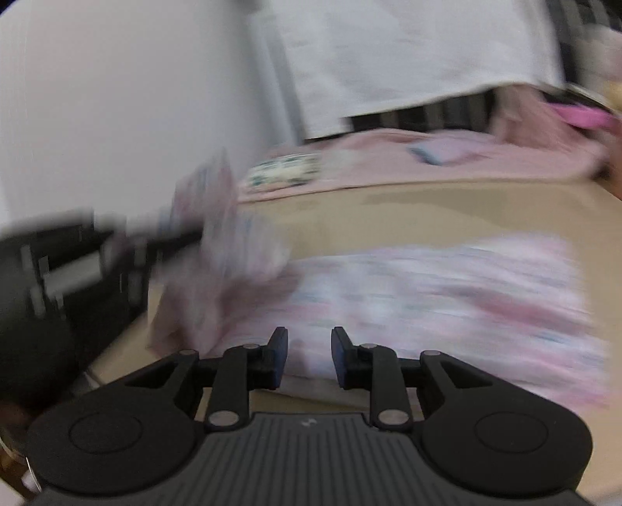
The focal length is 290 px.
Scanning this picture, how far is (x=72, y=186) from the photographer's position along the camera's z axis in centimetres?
35.5

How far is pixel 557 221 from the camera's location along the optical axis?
0.266 meters

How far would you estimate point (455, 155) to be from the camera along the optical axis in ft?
1.768

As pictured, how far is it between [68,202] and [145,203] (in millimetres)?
172

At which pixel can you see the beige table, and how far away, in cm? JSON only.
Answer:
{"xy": [427, 210], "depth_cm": 38.0}

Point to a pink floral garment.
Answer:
(427, 288)

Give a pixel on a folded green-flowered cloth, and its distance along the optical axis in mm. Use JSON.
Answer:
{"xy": [287, 171], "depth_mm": 576}

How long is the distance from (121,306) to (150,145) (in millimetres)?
535

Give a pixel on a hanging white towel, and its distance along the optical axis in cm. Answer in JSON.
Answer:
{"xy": [408, 58], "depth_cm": 56.8}

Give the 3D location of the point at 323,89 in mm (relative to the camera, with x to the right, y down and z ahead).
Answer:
(33, -468, 673)

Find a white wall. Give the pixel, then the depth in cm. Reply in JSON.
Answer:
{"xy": [116, 97], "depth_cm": 40.5}

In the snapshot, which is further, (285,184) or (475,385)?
(285,184)

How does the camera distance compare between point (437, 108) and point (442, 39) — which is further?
point (437, 108)

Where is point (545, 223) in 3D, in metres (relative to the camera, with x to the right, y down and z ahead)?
(0.288, -0.053, 0.270)

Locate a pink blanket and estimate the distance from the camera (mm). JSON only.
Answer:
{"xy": [486, 155], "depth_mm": 530}

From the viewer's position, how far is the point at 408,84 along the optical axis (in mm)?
608

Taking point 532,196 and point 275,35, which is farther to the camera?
point 275,35

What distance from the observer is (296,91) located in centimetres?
70.0

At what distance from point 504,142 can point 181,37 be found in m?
0.860

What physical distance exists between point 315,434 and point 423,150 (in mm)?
650

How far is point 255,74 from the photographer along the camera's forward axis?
2.676ft

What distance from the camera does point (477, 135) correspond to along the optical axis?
1.989 ft

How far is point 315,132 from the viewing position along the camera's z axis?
29.63 inches
